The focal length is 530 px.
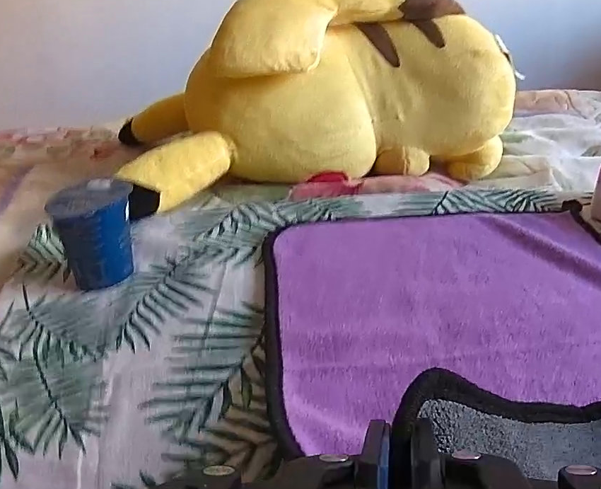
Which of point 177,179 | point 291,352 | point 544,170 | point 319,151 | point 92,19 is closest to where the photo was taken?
point 291,352

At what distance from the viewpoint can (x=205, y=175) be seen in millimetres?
505

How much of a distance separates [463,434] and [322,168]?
1.387ft

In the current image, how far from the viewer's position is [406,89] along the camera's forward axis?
0.549 meters

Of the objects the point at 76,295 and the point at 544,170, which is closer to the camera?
the point at 76,295

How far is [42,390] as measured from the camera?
27.6 cm

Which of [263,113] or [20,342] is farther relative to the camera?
[263,113]

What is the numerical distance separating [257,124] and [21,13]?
4.318 feet

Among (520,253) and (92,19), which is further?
(92,19)

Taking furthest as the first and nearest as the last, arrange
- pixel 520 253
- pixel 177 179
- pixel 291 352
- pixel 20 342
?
pixel 177 179
pixel 520 253
pixel 20 342
pixel 291 352

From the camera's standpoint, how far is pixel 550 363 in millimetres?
266

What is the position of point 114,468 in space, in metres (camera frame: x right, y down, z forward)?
(-0.094, 0.102, 0.226)

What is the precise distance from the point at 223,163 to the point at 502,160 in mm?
347

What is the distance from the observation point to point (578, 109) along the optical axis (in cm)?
81.4

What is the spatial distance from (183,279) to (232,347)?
9.0 centimetres

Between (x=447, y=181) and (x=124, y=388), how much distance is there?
43.5 centimetres

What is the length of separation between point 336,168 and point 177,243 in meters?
0.206

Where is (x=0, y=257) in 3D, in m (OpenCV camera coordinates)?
(-0.285, 0.003, 0.437)

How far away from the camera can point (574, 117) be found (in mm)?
783

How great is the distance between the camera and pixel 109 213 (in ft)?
1.144

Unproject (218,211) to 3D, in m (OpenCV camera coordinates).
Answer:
(-0.075, -0.030, 0.472)

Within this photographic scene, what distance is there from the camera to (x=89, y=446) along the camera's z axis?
0.239 metres

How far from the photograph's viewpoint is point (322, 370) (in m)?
0.272
